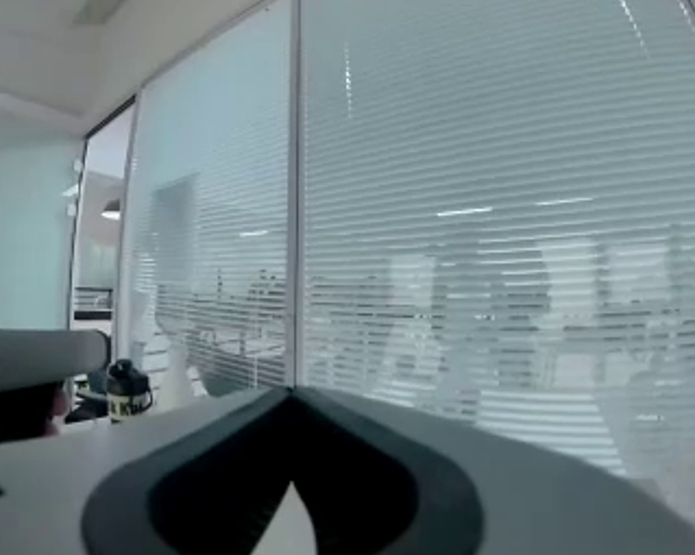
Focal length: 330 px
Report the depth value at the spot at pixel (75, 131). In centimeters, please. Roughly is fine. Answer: 181cm, roughly.
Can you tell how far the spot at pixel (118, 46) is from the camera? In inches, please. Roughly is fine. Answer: Approximately 66in.
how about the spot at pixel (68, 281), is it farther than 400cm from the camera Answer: nope
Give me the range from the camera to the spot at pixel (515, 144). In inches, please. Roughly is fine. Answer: Roughly 26in from the viewpoint.
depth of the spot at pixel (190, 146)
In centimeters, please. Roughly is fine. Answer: About 119cm from the camera.
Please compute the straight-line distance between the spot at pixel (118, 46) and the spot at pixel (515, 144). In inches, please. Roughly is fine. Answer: The distance is about 103in.
